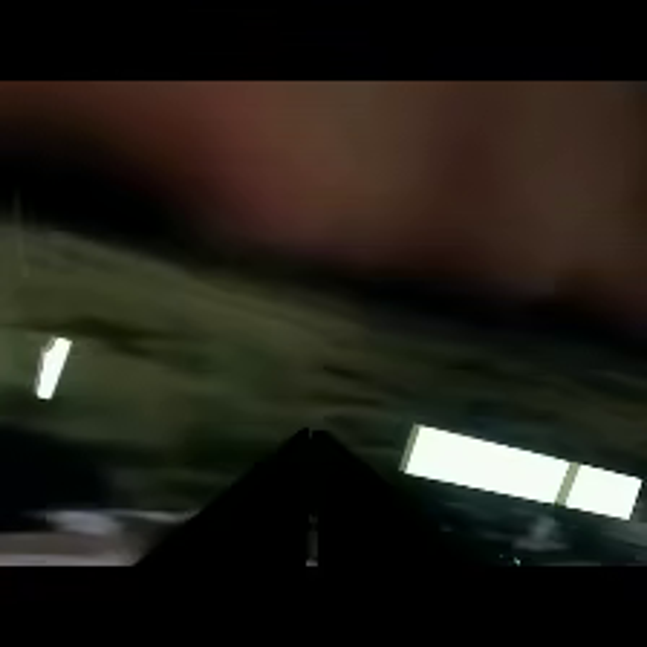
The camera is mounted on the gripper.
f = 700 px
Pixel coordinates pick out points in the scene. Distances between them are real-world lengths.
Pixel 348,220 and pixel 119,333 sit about 16 cm from each other.
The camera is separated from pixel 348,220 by 44 cm.
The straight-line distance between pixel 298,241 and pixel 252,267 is 3 cm.
